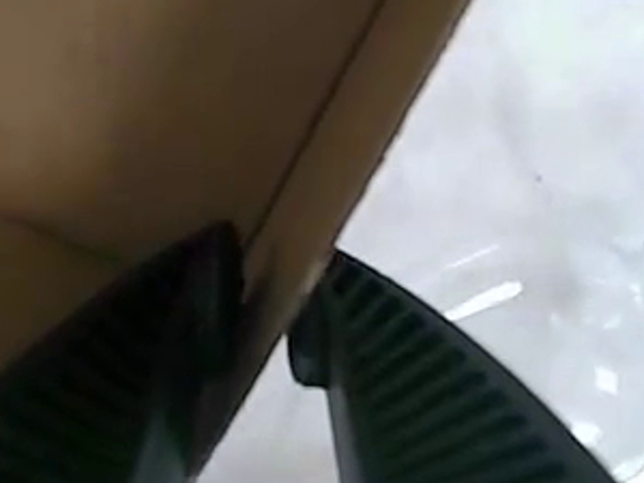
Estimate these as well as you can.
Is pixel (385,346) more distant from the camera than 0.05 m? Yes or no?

yes

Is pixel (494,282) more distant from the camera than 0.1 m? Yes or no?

yes

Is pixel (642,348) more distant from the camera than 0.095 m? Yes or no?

yes

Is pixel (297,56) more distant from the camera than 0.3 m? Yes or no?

no

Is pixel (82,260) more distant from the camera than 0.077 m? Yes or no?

yes

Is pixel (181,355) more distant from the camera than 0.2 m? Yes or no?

no

